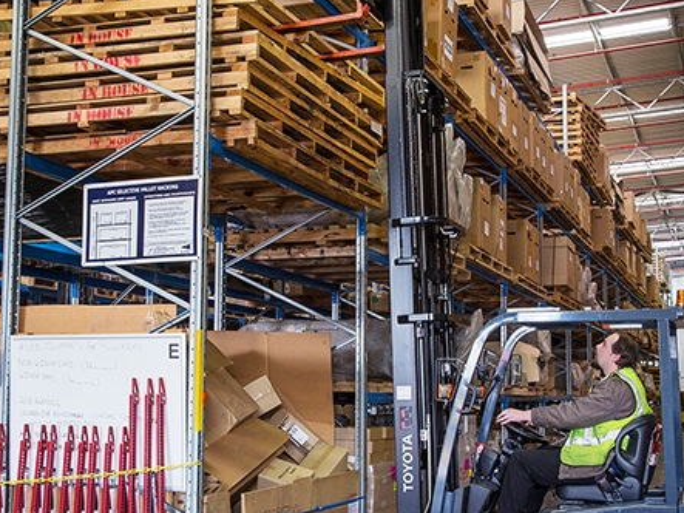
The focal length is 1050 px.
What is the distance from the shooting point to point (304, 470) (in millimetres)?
6852

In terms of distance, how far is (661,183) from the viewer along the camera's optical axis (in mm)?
31052

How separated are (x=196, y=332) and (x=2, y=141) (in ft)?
6.33

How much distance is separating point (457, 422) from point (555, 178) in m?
8.01

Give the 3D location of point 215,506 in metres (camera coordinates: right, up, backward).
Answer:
(-0.68, -1.34, -5.57)

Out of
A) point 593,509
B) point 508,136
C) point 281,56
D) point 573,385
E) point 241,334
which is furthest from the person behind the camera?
point 573,385

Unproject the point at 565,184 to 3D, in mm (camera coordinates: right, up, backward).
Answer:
(2896, 926, -13654)

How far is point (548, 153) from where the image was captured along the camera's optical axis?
12.7 m

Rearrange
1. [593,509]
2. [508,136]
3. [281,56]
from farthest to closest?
[508,136] → [281,56] → [593,509]

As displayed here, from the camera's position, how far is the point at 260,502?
234 inches

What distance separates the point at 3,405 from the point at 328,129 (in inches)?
111

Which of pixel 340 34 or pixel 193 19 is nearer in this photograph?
pixel 193 19

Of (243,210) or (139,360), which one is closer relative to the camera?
(139,360)

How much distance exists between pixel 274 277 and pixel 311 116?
11.7 ft

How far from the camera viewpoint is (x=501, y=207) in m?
11.0

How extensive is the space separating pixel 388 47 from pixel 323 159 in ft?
2.95

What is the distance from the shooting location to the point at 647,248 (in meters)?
24.1

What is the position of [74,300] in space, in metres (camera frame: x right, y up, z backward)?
(-2.34, -0.39, -9.09)

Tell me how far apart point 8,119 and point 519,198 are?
8520 mm

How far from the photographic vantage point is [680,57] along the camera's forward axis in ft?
69.5

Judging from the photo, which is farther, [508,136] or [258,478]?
[508,136]

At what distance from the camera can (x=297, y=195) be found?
761 cm

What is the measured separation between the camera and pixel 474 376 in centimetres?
559
